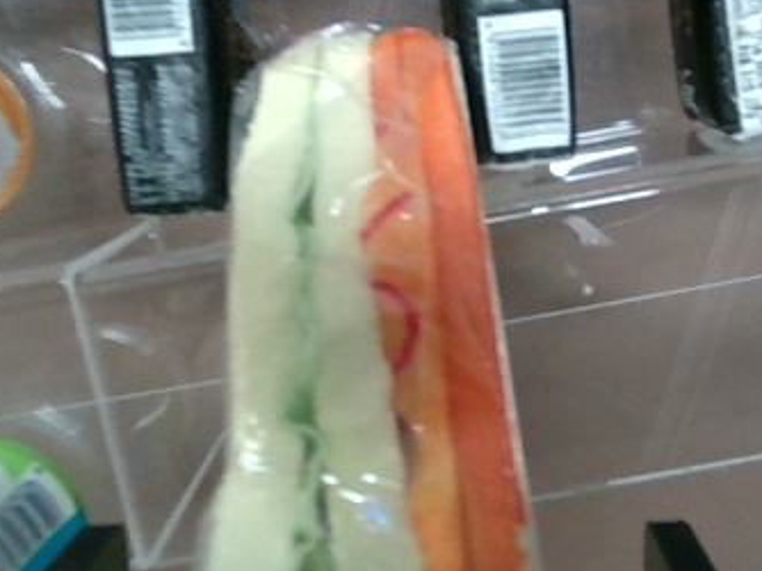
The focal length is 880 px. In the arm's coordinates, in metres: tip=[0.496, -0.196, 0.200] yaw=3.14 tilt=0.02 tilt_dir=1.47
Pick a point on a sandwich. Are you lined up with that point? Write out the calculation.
Sandwich: pixel (373, 435)
Going straight down, the gripper lands at: (395, 531)
Offset right in the picture ≈ -0.003 m
Offset up in the picture ≈ 0.021 m
Picture right, in the arm's axes = (cos(yaw), sin(yaw)) = (cos(3.14), sin(3.14)) = (-1.000, 0.002)
Picture up, in the arm's axes = (-sin(yaw), cos(yaw)) = (-0.002, -1.000)
Move = offset right × picture right + offset up × picture up = -0.003 × (-1.000, 0.002) + 0.021 × (-0.002, -1.000) = (0.003, -0.021) m
Goal = tip + move = (0.496, -0.196) + (0.003, -0.021) = (0.499, -0.217) m
Length of the move = √(0.003² + (-0.021)²) = 0.021 m
Lined up (within 0.02 m)? 0.021 ≥ 0.02, so no
